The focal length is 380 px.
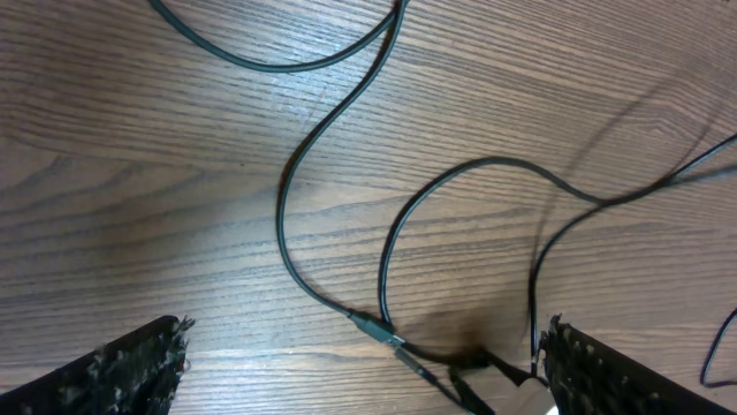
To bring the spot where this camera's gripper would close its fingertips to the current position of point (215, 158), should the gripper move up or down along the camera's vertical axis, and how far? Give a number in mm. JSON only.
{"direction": "up", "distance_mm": 61}

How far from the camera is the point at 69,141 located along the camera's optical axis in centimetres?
18.1

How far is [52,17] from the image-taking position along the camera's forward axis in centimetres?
16.5

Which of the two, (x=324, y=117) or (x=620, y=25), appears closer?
(x=324, y=117)

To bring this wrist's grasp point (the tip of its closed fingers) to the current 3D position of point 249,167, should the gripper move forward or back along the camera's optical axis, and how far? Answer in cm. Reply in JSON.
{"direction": "forward", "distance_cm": 11.9}

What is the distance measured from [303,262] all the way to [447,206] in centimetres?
10.8

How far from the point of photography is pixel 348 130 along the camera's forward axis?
0.23 meters

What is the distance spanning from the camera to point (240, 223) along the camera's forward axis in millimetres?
223

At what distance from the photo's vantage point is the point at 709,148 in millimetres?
350

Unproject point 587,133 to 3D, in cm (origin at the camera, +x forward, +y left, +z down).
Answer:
(29.2, -17.1, -5.9)

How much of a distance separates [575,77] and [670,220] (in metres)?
0.20

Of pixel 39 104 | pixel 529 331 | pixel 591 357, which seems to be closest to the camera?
pixel 591 357

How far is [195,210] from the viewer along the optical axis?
0.694ft

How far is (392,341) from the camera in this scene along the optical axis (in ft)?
0.95

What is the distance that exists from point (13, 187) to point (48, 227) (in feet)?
0.08

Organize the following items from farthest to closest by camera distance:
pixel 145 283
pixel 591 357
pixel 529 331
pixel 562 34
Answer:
pixel 529 331
pixel 562 34
pixel 145 283
pixel 591 357

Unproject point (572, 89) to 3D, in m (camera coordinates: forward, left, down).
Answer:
(0.274, -0.149, -0.088)

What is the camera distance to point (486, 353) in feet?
1.08

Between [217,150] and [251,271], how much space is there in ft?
0.26

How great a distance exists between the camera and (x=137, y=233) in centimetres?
20.5

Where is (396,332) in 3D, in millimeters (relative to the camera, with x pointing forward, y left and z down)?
(291, -20, 96)

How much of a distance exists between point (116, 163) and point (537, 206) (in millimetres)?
286

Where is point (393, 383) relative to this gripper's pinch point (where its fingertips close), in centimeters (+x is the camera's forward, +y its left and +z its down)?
(21.2, -2.0, 11.0)

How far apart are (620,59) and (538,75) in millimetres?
77

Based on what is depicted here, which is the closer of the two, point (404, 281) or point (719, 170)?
point (404, 281)

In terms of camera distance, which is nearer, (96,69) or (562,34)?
(96,69)

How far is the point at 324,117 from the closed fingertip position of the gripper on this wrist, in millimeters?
154
